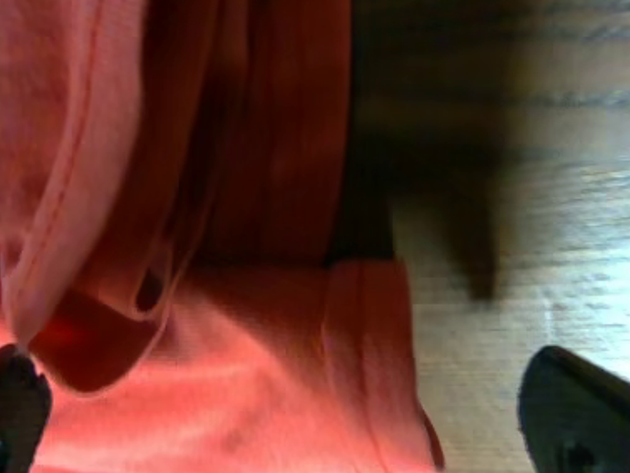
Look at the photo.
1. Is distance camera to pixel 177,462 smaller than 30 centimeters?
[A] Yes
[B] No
[A]
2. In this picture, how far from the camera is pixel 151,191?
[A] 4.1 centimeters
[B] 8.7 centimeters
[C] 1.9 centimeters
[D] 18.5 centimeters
[B]
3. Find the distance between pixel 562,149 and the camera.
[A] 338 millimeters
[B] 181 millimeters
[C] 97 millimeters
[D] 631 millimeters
[C]
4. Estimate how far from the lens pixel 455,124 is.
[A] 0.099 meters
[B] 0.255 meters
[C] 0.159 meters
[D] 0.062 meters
[A]
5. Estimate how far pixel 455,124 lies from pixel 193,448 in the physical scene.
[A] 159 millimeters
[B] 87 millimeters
[B]
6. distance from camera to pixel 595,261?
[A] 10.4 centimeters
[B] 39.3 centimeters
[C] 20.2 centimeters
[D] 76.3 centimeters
[A]
